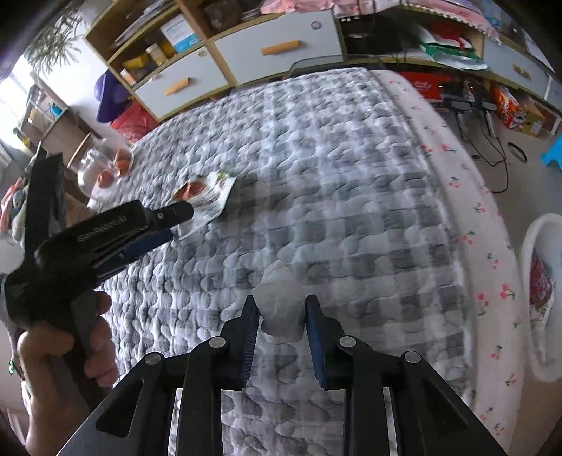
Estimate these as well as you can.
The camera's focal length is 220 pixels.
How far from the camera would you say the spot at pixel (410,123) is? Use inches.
7.1
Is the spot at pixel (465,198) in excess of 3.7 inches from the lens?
yes
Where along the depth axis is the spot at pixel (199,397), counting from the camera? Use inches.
1.9
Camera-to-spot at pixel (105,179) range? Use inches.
13.8
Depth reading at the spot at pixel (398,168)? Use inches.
6.4
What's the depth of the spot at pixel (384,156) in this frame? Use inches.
6.8
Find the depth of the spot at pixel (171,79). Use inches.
20.6
